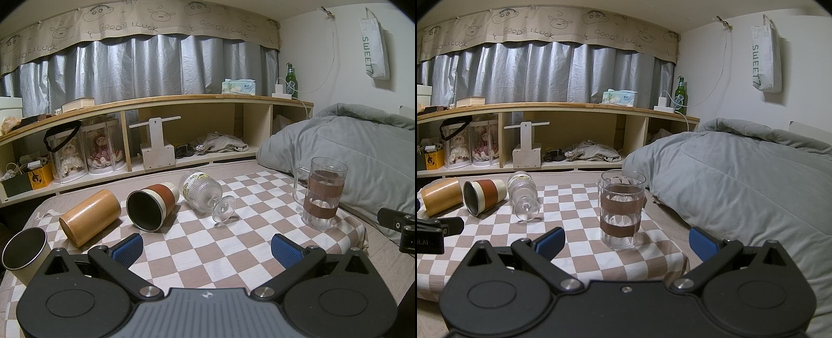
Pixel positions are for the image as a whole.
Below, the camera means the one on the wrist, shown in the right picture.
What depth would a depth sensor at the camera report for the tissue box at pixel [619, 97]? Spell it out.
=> ninety-five centimetres
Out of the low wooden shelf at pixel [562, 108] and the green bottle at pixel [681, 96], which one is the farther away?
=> the green bottle
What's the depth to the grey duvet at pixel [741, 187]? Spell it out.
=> forty-four centimetres
